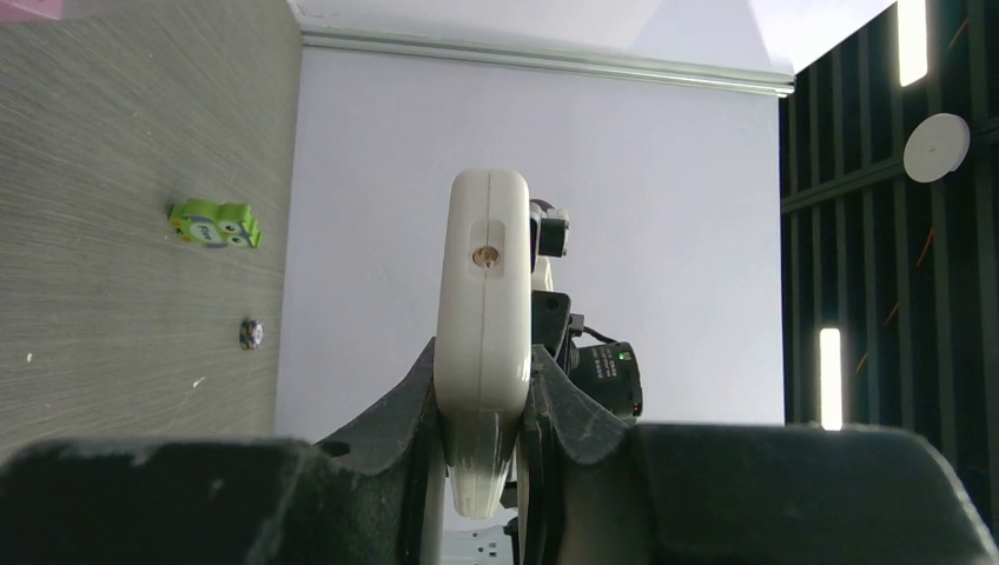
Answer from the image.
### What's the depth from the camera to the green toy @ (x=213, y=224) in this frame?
approximately 46.3 centimetres

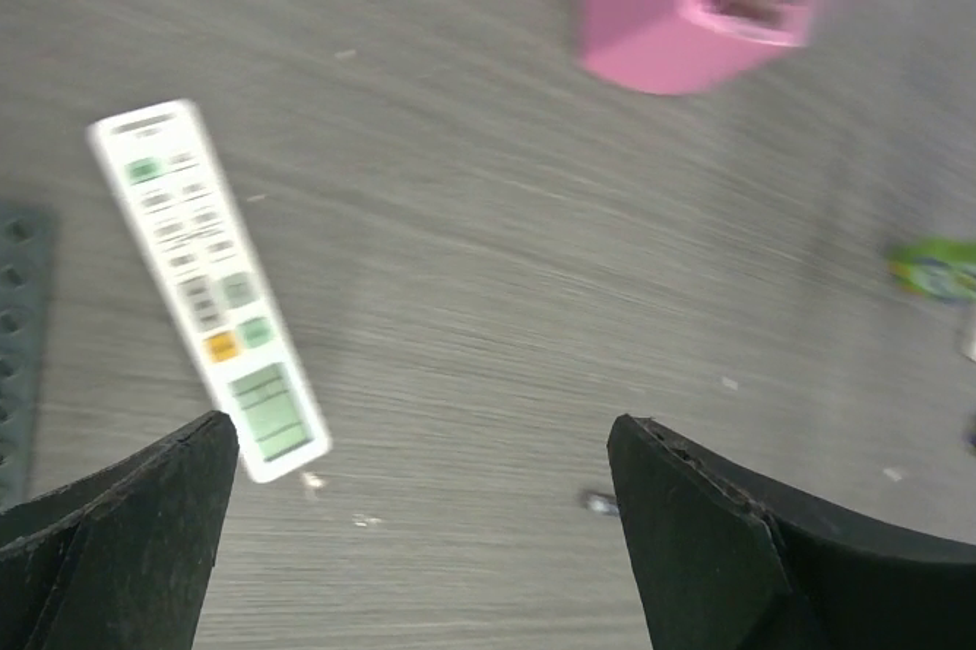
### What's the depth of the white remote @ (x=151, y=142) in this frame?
approximately 22.2 centimetres

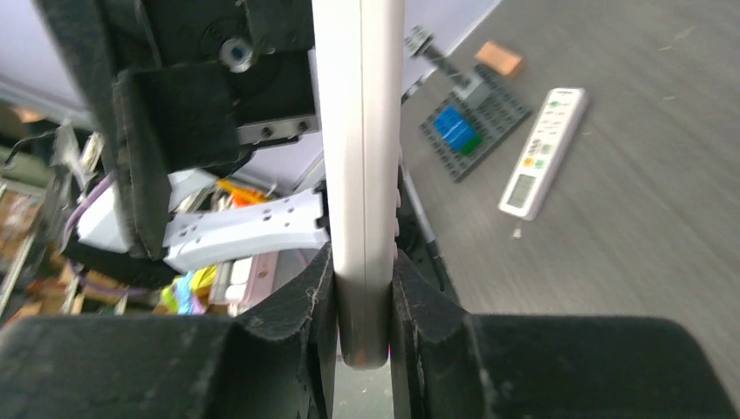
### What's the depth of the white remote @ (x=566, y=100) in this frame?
approximately 40.2 centimetres

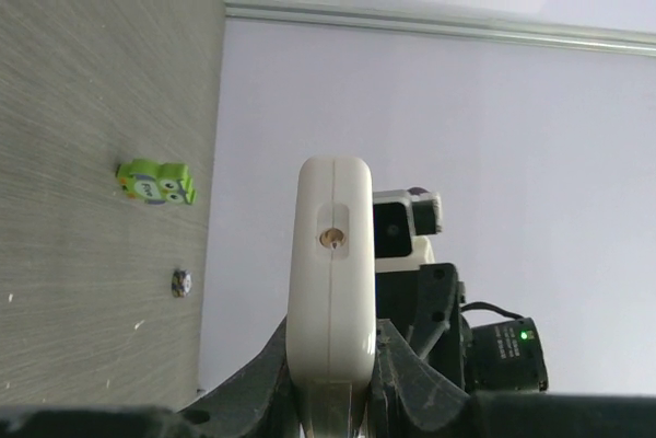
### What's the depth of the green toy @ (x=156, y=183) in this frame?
approximately 47.8 centimetres

